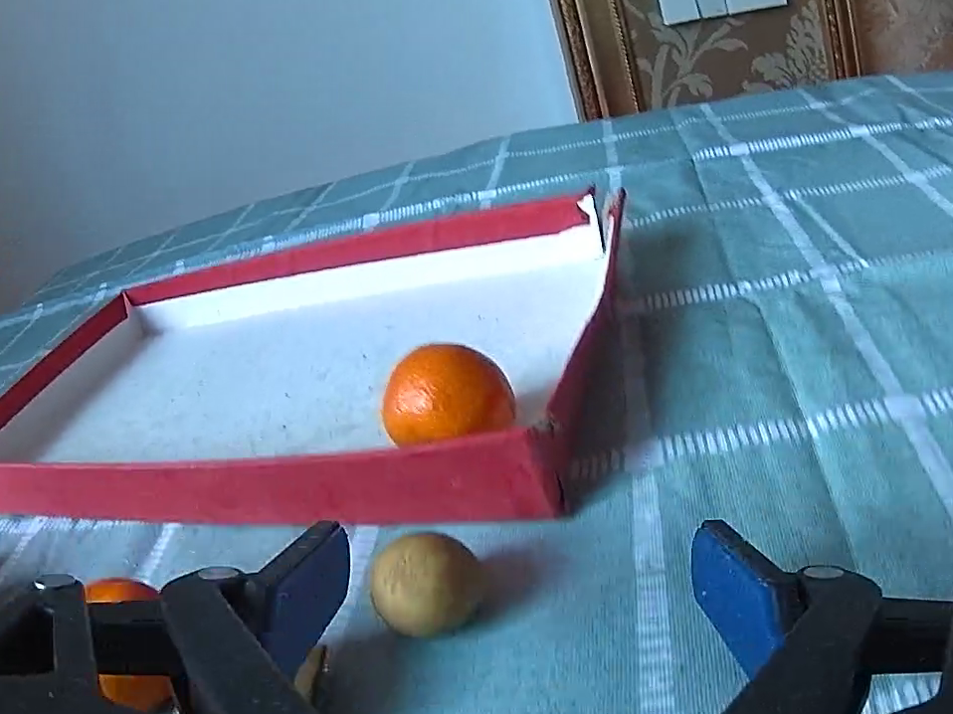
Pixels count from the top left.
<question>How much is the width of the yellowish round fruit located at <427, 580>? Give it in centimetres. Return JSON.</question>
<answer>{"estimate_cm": 2.9}</answer>
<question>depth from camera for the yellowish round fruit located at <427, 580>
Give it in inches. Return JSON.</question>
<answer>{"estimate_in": 7.1}</answer>
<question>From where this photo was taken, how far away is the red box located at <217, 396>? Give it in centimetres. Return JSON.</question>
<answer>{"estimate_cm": 34.1}</answer>
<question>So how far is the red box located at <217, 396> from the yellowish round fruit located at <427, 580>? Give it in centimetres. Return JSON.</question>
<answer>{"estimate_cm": 20.7}</answer>
